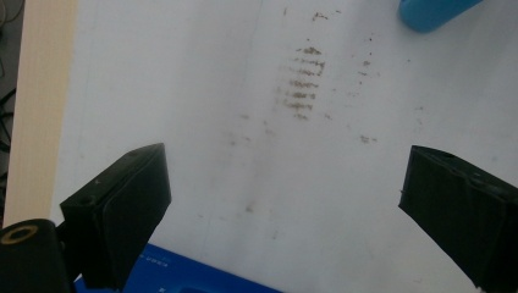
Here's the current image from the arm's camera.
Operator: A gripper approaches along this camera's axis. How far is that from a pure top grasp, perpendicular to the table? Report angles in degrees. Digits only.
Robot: 11
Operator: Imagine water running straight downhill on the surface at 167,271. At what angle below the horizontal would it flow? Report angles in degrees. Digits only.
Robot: 89
